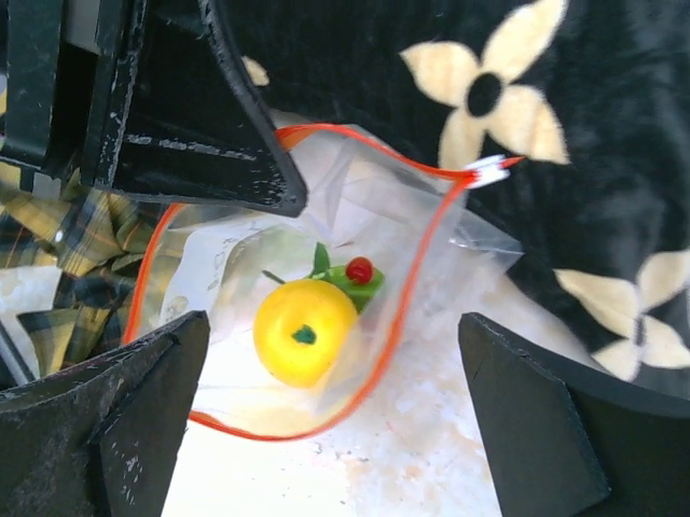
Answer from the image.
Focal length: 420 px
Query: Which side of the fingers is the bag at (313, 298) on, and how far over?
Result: Left 1.8 cm.
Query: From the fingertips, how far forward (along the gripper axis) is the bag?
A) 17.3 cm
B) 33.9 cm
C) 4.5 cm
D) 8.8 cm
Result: D
